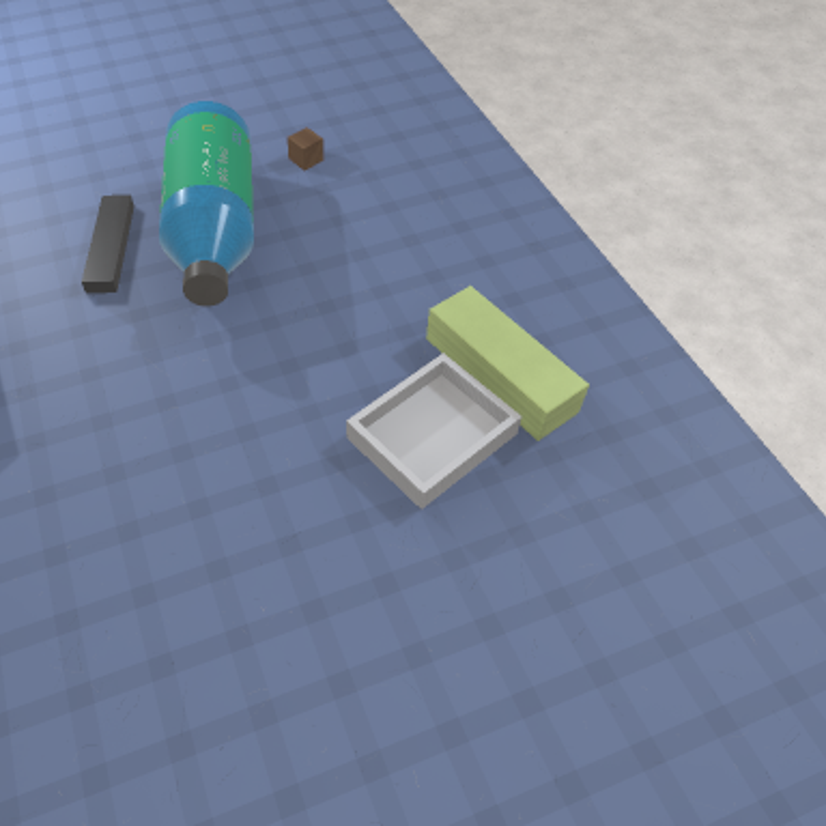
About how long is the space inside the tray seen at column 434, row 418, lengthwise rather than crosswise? About 0.073 meters
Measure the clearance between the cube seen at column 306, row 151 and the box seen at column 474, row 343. About 0.204 meters
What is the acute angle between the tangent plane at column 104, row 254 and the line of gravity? About 90 degrees
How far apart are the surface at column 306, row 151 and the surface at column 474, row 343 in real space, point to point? About 0.249 meters
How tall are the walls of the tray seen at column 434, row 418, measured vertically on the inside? About 0.014 meters
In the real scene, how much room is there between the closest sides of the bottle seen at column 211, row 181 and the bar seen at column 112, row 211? About 0.034 meters
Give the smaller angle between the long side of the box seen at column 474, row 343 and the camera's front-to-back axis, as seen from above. About 44 degrees
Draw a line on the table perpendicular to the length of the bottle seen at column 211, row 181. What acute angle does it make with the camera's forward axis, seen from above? About 82 degrees
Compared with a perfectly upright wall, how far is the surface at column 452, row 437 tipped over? About 90 degrees
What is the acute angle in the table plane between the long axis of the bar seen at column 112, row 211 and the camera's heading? About 9 degrees
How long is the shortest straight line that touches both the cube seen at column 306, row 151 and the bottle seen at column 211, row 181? About 0.033 meters
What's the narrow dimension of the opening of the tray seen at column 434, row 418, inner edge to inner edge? About 0.058 meters
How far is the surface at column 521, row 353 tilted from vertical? About 90 degrees
